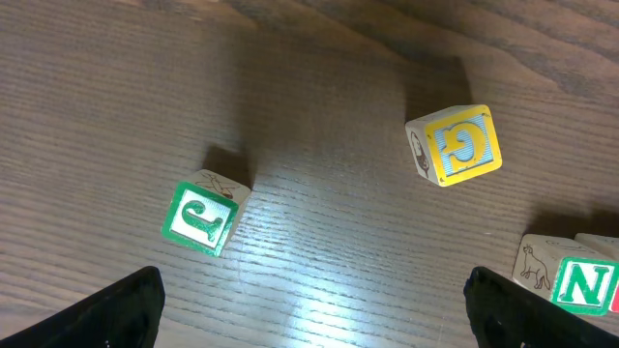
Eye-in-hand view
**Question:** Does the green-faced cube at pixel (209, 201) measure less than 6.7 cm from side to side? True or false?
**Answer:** true

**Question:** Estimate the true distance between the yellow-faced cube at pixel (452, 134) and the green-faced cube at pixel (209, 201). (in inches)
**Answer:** 4.4

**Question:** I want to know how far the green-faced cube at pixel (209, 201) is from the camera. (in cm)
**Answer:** 14.4

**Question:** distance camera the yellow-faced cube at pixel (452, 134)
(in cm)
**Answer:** 13.8

